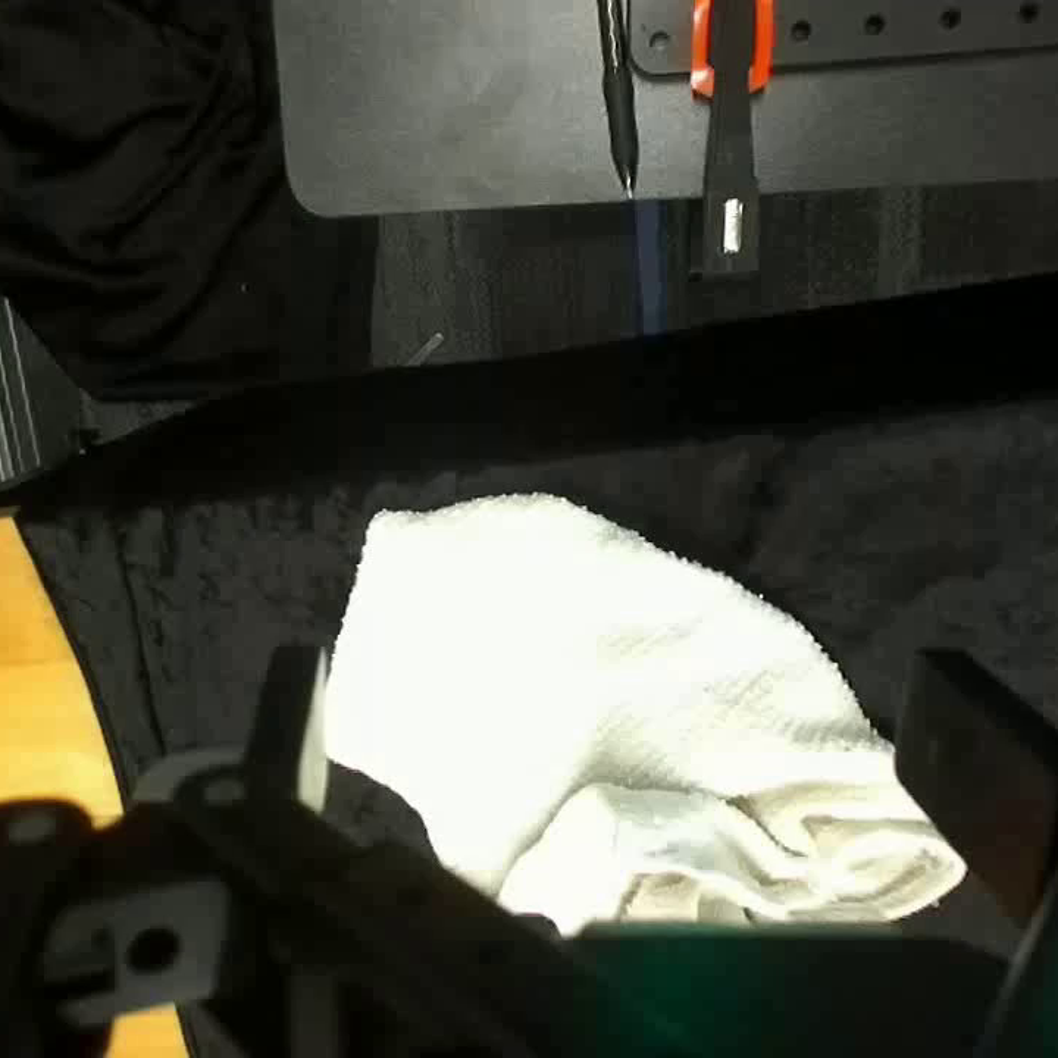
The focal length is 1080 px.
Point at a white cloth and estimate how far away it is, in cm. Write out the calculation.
Location: (634, 754)
Opposite edges: (345, 614), (941, 895)
Apparent size = √((941 - 345)² + (895 - 614)²) = 659 px
Physical size ≈ 24.1 cm
Depth = focal length · physical size / apparent size = 1080 · 24.1 / 659 = 39.5 cm
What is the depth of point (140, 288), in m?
1.39
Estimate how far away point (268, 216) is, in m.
1.34
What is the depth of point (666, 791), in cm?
38.7
